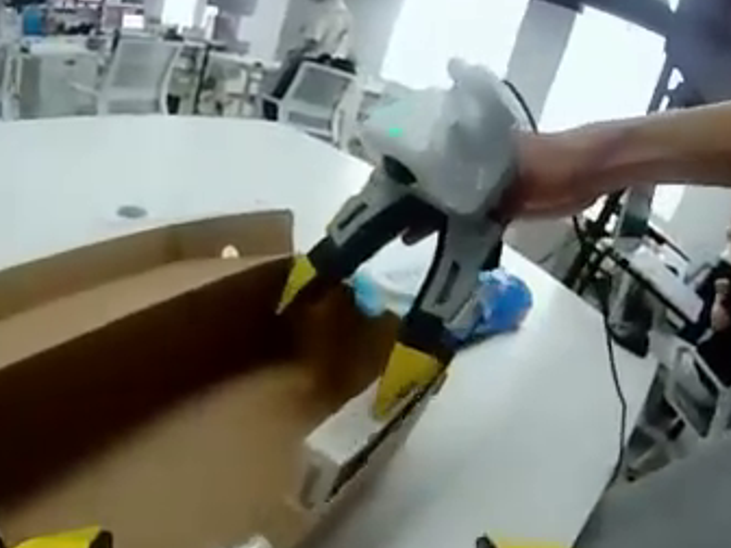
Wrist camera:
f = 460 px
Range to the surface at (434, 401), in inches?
About 16.1 inches from the camera.
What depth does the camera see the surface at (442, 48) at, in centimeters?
Somewhere near 510.5 centimeters.
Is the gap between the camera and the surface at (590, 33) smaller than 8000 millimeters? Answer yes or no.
yes
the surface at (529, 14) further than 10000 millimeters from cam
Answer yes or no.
no
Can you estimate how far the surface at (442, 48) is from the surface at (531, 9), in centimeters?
Straight line: 123.8 centimeters.
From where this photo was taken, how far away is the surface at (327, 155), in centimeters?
The camera is 109.7 centimeters from the surface at (327, 155).
